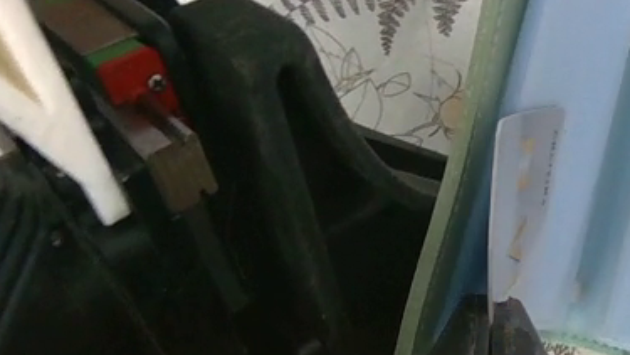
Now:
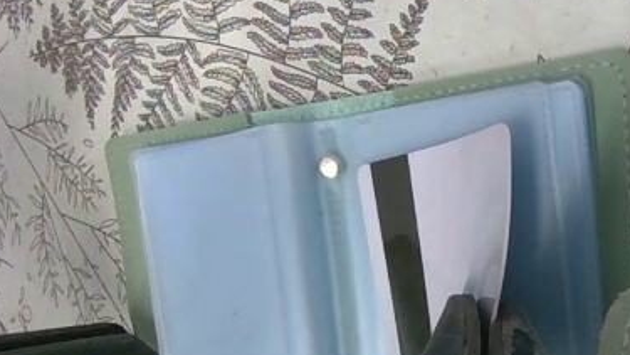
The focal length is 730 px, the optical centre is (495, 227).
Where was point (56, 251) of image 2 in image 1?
hidden
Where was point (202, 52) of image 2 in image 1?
out of view
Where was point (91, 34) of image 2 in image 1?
out of view
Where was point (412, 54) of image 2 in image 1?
out of view
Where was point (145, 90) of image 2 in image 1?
out of view
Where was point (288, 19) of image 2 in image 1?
out of view
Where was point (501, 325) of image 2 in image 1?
on the gripper
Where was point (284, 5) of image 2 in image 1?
out of view
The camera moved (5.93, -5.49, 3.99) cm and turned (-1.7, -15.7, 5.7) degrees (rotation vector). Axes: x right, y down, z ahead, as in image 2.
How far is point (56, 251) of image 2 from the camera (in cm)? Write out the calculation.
Same point in image 1: hidden, so can't triangulate
Estimated depth: about 24.1 cm
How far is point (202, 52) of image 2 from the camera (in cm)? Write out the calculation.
Same point in image 1: out of view, so can't triangulate
Estimated depth: about 20.0 cm
